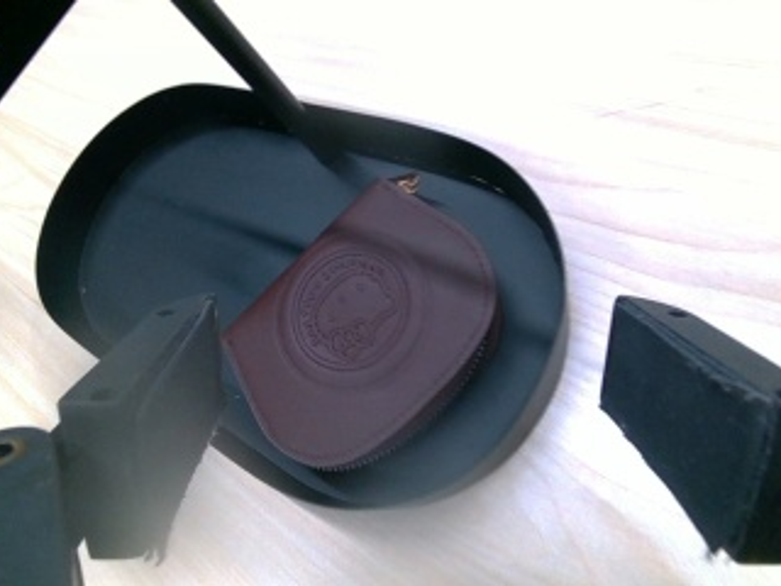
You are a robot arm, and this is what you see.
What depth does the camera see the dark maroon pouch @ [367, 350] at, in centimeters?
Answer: 19.1 cm.
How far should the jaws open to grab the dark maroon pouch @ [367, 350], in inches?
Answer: 4.1 in.
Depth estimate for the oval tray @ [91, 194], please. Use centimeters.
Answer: 32.1 cm.
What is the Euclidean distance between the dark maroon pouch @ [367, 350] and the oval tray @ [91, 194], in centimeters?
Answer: 22.7 cm.
